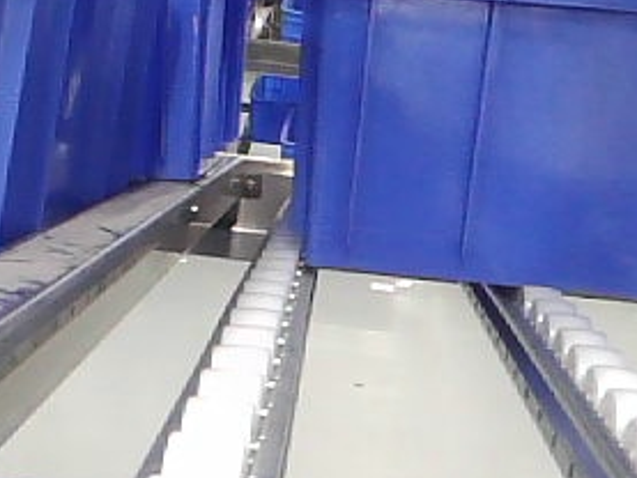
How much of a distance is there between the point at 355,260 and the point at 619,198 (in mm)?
160

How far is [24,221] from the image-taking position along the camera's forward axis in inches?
19.87

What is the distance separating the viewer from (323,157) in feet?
2.204

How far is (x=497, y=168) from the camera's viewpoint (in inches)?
26.23

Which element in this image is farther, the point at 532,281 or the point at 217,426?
the point at 532,281

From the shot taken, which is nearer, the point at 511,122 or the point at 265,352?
the point at 265,352

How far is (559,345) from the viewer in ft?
1.859

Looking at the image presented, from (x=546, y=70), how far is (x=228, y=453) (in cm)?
35.8

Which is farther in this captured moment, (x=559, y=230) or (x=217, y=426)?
(x=559, y=230)

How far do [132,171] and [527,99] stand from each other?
31.6 cm

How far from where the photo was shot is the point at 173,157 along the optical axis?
95.1cm

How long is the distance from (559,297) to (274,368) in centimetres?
25.4

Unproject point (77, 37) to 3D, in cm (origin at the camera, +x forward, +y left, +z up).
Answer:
(59.7, 12.6, 10.5)

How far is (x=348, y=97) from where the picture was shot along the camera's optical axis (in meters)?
0.643

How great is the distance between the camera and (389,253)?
68.3 cm

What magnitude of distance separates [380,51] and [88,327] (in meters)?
0.269

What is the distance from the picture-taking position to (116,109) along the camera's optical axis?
757 millimetres

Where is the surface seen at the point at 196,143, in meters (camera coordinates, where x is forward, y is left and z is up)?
(0.992, 0.106, 0.083)

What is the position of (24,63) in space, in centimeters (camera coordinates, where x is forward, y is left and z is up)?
(45.6, 11.8, 7.0)

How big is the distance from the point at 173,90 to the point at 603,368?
532 millimetres

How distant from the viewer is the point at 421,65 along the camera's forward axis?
651 mm
